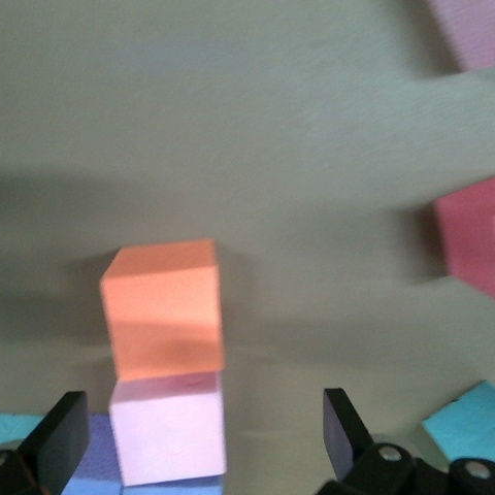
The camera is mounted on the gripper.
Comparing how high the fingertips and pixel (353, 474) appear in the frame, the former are higher.
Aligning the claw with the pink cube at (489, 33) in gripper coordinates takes 150 mm to the right and 169 mm up.
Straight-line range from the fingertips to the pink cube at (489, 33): 236 mm.
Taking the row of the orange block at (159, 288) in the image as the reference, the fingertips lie below it.
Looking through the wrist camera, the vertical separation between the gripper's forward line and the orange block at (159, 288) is 35 mm up.
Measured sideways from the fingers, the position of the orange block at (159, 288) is 27 mm to the left.
